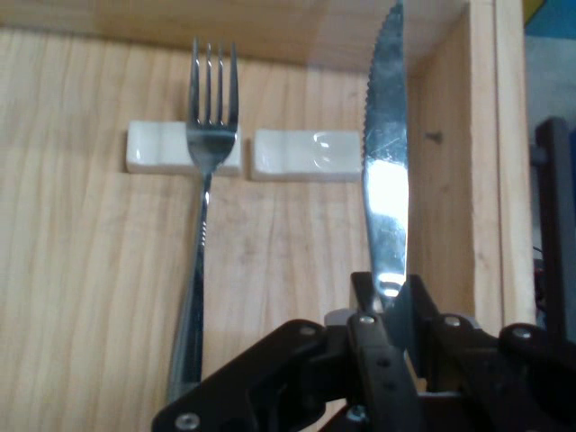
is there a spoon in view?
No, there's no spoon in view.
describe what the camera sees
A black gripper holds a serrated metal knife over a light wooden box, where a metal fork lies across one of the small white rests.
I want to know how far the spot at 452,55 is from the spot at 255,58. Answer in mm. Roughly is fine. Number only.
143
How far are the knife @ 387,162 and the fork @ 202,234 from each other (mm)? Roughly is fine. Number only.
212
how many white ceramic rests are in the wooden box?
There are two white rests.
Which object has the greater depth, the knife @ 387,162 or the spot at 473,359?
knife @ 387,162
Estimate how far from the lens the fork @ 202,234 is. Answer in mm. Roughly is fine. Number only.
362
